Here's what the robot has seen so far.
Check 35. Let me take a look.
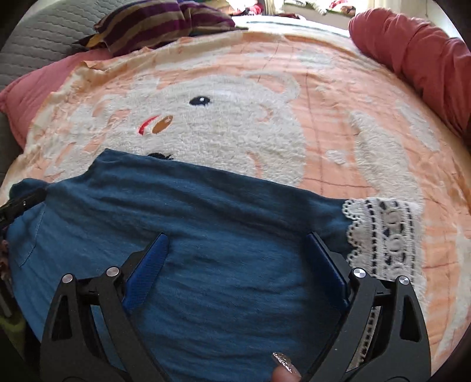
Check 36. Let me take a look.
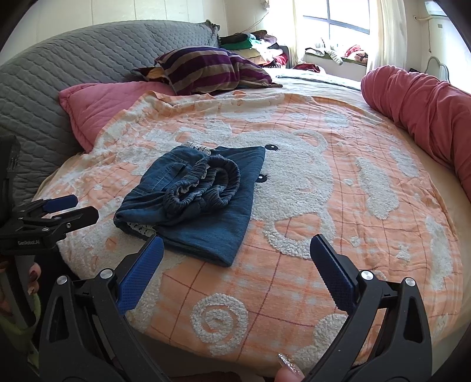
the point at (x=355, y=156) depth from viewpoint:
36 cm
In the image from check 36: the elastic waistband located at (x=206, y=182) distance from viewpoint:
25 cm
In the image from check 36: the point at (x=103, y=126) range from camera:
46 cm
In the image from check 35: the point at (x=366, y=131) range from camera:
17 cm
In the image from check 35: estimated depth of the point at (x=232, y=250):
10 cm
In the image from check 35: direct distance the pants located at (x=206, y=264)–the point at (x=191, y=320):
4 cm
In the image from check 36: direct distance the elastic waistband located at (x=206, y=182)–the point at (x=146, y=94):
59 cm
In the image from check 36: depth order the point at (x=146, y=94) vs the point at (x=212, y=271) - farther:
the point at (x=146, y=94)
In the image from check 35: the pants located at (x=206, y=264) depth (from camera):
10 cm
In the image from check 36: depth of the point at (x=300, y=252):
20 cm
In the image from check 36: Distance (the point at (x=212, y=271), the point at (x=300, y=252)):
11 cm
